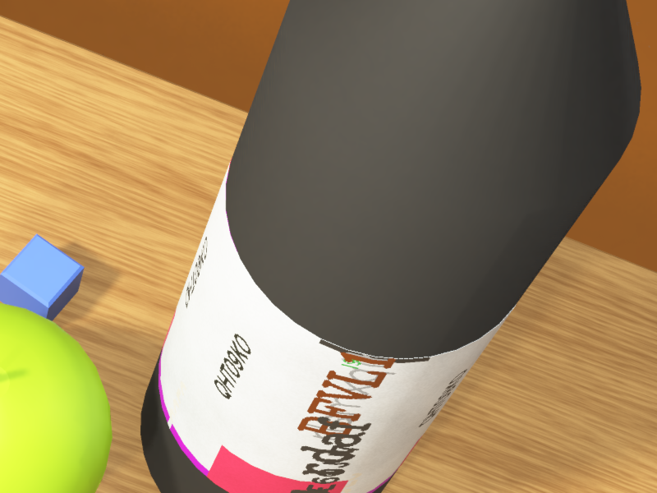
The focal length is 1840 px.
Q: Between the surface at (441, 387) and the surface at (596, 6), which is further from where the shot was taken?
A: the surface at (441, 387)
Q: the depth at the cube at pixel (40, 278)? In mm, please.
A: 620 millimeters
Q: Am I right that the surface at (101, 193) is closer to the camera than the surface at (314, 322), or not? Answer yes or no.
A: no
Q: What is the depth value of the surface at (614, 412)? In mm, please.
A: 671 millimeters
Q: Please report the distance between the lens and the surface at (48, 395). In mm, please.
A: 544 millimeters
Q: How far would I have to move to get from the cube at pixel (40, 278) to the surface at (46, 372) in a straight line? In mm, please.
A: 78 millimeters
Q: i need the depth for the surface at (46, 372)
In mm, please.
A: 547 millimeters
